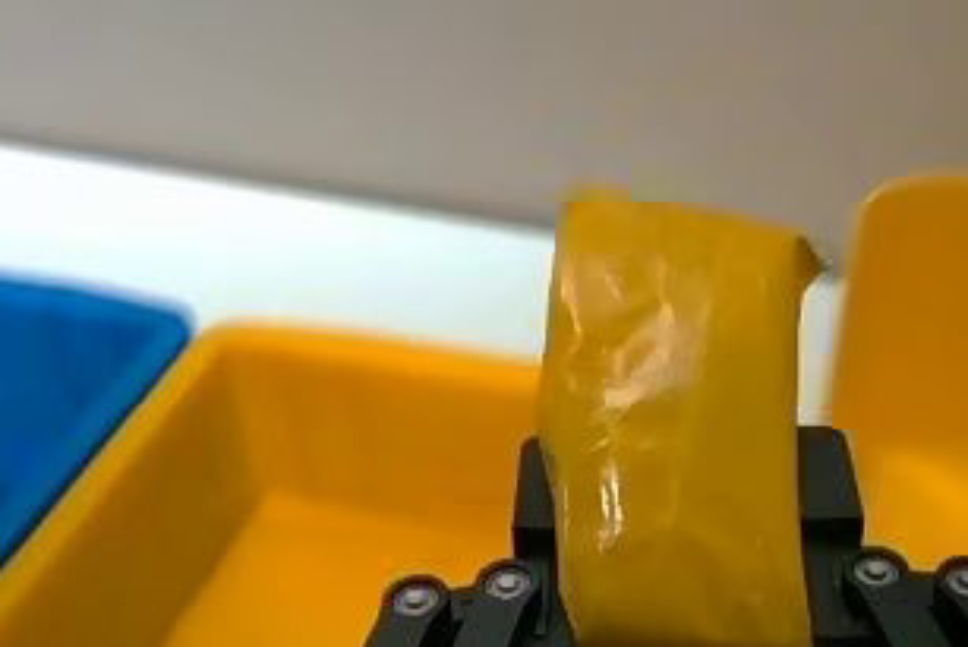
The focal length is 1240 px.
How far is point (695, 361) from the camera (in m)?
0.157
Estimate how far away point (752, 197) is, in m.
0.550
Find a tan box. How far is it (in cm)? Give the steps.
Position in the image: (679, 355)
Endpoints: (543, 465), (795, 467)
Span in pixels = sqrt((795 - 543)^2 + (467 - 465)^2) = 252 px
Physical span: about 3.1 cm
Depth = focal length * physical span / span in pixels = 1240 * 3.1 / 252 = 15.3 cm
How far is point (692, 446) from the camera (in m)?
0.153
